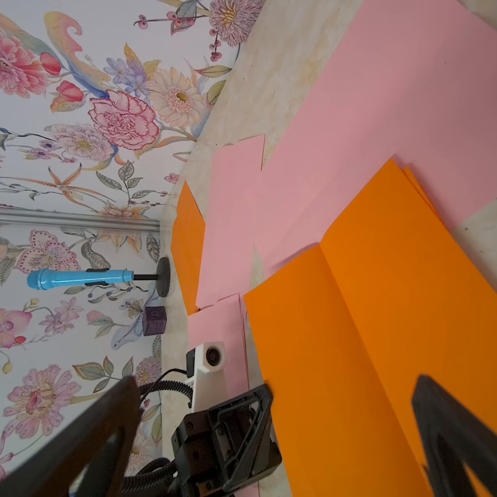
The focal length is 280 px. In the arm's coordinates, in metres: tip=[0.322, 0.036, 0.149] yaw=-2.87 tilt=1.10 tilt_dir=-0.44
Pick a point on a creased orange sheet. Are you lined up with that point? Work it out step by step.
Creased orange sheet: pixel (431, 323)
Going straight down, the gripper lands at: (459, 349)
Offset right in the image ≈ -0.015 m
Offset up in the image ≈ 0.013 m
Image right, in the arm's axes = (cos(yaw), sin(yaw)) = (cos(-2.87), sin(-2.87)) = (-0.963, -0.268)
Image up, in the arm's axes = (-sin(yaw), cos(yaw)) = (0.268, -0.963)
Move = offset right · image right + offset up · image up = -0.015 · (-0.963, -0.268) + 0.013 · (0.268, -0.963) = (0.018, -0.008) m
Goal = tip + move = (0.322, 0.036) + (0.018, -0.008) = (0.340, 0.028) m
Length of the move = √(0.018² + (-0.008)²) = 0.01970 m
Lined up (within 0.02 m)? 0.01970 < 0.02, so yes
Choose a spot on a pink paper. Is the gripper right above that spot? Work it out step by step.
Pink paper: pixel (224, 276)
Going straight down, the gripper lands at: (459, 349)
Offset right in the image ≈ -0.363 m
Offset up in the image ≈ 0.049 m
Image right, in the arm's axes = (cos(yaw), sin(yaw)) = (cos(-2.87), sin(-2.87)) = (-0.963, -0.268)
Image up, in the arm's axes = (-sin(yaw), cos(yaw)) = (0.268, -0.963)
Move = offset right · image right + offset up · image up = -0.363 · (-0.963, -0.268) + 0.049 · (0.268, -0.963) = (0.363, 0.050) m
Goal = tip + move = (0.322, 0.036) + (0.363, 0.050) = (0.685, 0.086) m
Length of the move = √(0.363² + 0.050²) = 0.366 m
Lined up (within 0.02 m)? 0.366 ≥ 0.02, so no
